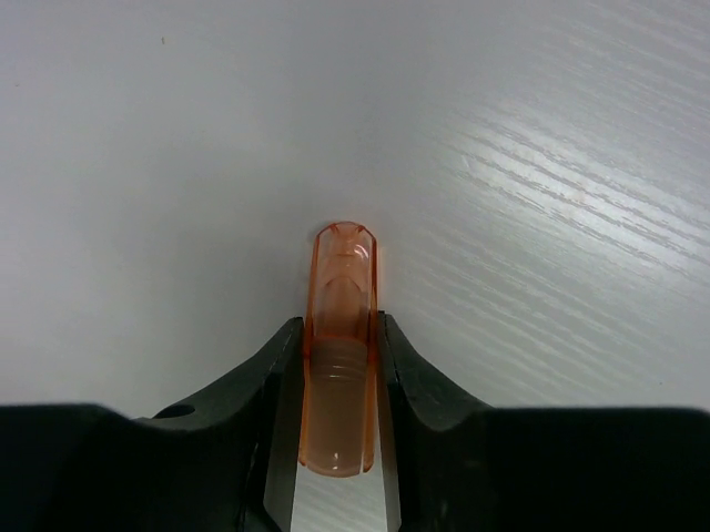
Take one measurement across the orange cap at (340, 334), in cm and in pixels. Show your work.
Real size ≈ 7.9 cm
Endpoints: (335, 476), (344, 222)
Size in the image = √((344 − 335)² + (476 − 222)²) = 254 px
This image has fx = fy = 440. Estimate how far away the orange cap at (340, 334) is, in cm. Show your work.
Depth = focal length × real size ÷ size in the image = 440 × 7.9 ÷ 254 = 13.7 cm
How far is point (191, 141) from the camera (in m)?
0.148
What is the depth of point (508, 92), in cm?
13.5
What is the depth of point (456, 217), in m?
0.142
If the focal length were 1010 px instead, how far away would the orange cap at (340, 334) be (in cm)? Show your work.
Depth = focal length × real size ÷ size in the image = 1010 × 7.9 ÷ 254 = 31.4 cm
